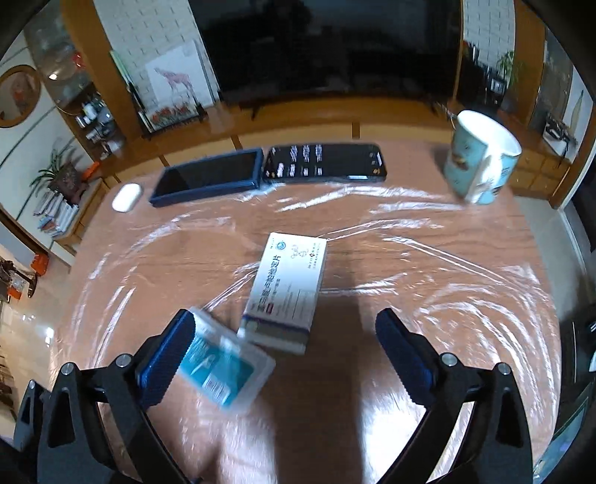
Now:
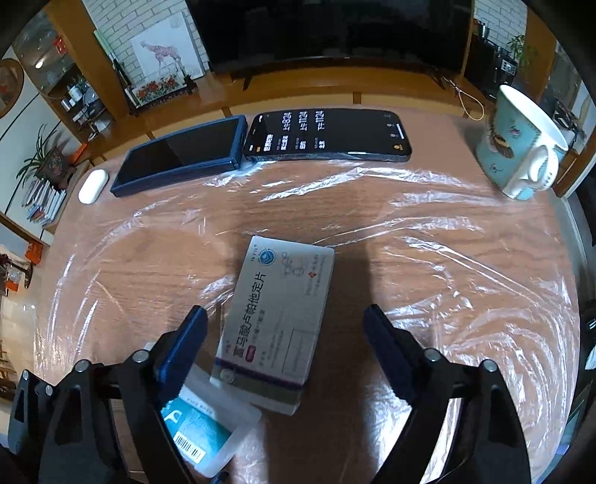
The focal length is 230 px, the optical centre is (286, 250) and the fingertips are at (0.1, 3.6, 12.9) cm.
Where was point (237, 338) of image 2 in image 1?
[260, 298]
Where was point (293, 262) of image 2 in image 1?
[299, 248]
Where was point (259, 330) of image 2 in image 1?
[276, 292]
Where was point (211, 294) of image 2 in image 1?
[238, 275]
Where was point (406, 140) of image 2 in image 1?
[383, 165]
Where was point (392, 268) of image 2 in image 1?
[369, 254]
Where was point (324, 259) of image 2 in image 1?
[320, 245]
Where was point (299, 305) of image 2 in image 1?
[303, 274]
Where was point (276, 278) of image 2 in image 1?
[288, 258]
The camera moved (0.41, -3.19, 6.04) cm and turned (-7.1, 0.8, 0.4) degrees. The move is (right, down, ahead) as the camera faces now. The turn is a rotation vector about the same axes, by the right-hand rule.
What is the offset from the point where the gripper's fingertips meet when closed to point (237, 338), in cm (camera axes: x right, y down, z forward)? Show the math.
In image 1: (260, 298)
Lens distortion: small
Corrected for the turn = (260, 298) rotated by (7.1, -0.8, -0.4) degrees = (257, 269)
Disparity in y = 269 - 338 = -69 px
Pixels from centre = 269 - 250 = 19 px
Depth = (focal length * move down - pixels from centre * move ahead) / disparity = (230 * (-3.19) - 19 * 6.04) / (-69) = (-733.7 - 114.76) / (-69) = -848.46 / (-69) = 12.3 cm
Right of the camera ~ -2.8 cm
Down from the camera ~ 5.0 cm
From the fingertips = (right, down, depth) - fingertips = (-2.8, 5.0, 12.3) - (0.1, 3.6, 12.9) = (-2.9, 1.4, -0.6) cm
Between the fingers? maybe
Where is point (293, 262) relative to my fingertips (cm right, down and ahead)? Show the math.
In image 1: (299, 248)
Lens distortion: small
Corrected for the turn = (299, 248) rotated by (7.1, -0.8, -0.4) degrees = (296, 219)
Disparity in y = 219 - 262 = -43 px
Pixels from centre = 219 - 250 = -31 px
Depth = (focal length * move down - pixels from centre * move ahead) / disparity = (230 * (-3.19) - (-31) * 6.04) / (-43) = (-733.7 - (-187.24)) / (-43) = -546.46 / (-43) = 12.7 cm
Right of the camera = (x - centre x) * depth / focal length = (293 - 286) * 12.7 / 230 = 0.4 cm
Down from the camera = (y - centre y) * depth / focal length = (262 - 250) * 12.7 / 230 = 0.7 cm
From the fingertips = (right, down, depth) - fingertips = (0.4, 0.7, 12.7) - (0.1, 3.6, 12.9) = (0.3, -2.9, -0.2) cm
Between the fingers? no
